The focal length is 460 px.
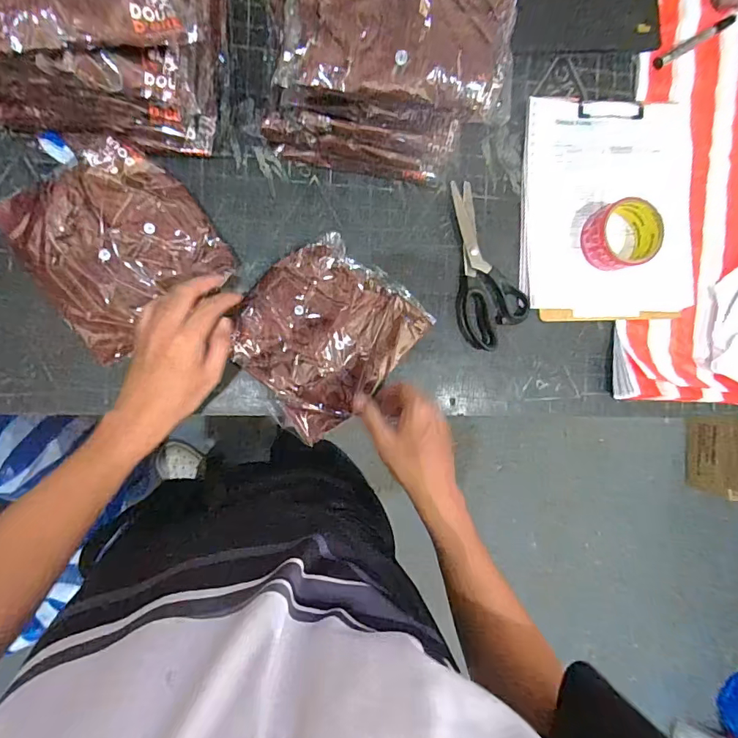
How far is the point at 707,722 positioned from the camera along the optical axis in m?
1.61

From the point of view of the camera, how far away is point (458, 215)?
600 mm

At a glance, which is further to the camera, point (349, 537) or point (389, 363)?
point (389, 363)

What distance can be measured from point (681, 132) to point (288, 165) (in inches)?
21.26

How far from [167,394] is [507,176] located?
0.51 metres

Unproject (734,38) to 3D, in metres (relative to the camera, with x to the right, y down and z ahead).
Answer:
(0.521, -0.471, 0.652)

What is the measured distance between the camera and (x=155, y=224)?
0.52m

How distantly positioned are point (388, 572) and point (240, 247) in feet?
1.36

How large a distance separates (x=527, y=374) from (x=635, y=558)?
1478 mm

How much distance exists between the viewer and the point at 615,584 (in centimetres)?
160.4

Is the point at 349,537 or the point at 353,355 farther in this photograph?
the point at 353,355

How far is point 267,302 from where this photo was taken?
0.55 m

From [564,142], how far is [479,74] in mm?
256

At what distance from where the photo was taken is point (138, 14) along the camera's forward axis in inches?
14.91

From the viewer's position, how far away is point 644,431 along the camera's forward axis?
1.57m

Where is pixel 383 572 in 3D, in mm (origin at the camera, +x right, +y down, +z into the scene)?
(13, 185, 416)

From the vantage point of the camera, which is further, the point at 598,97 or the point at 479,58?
the point at 598,97

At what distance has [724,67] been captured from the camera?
657 mm

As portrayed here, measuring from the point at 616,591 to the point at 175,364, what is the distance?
68.90 inches

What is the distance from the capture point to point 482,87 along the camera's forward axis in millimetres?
430

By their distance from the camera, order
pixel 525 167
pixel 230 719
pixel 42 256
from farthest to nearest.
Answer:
pixel 525 167 → pixel 42 256 → pixel 230 719

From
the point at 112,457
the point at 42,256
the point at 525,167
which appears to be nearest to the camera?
the point at 112,457

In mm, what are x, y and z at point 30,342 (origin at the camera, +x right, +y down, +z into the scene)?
(-398, -31, 538)
